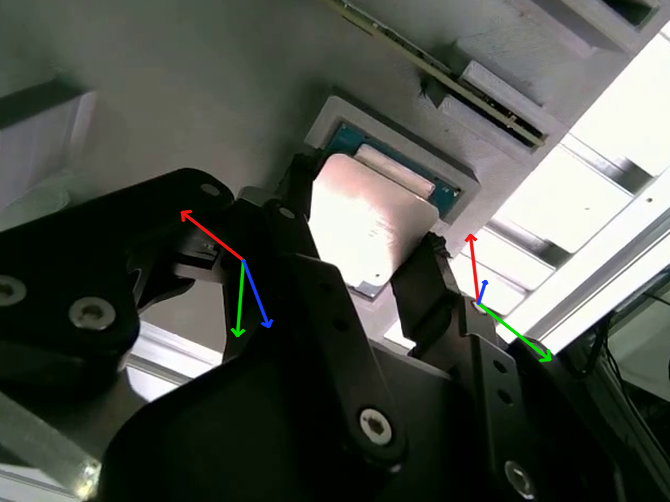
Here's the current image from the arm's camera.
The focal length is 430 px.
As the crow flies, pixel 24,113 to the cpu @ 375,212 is 10.6 centimetres.
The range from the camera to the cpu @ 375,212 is 14.0 centimetres.
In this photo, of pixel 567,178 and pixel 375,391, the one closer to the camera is pixel 375,391.
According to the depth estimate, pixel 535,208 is 16.4 centimetres from the camera.
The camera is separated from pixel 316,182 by 13.4 centimetres.
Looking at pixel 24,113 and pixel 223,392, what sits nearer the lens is pixel 223,392.
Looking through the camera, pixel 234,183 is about 15.5 centimetres away.
